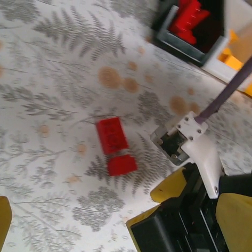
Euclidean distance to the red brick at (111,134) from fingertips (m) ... 0.206
